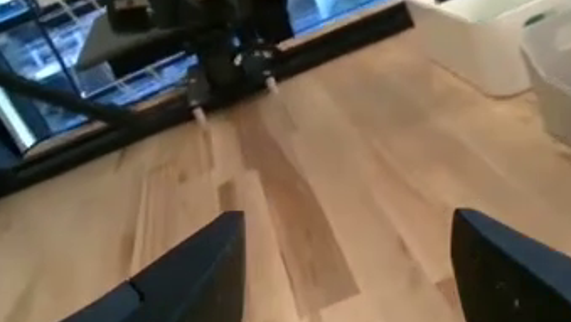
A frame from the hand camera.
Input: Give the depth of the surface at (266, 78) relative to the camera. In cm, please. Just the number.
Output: 75.6
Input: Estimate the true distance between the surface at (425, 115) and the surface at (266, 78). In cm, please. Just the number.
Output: 28.2
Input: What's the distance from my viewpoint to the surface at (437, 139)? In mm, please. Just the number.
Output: 492
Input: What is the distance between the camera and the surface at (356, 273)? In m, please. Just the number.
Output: 0.380
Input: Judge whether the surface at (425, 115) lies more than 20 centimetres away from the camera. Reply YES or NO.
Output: YES
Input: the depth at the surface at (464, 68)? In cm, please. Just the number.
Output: 54.7
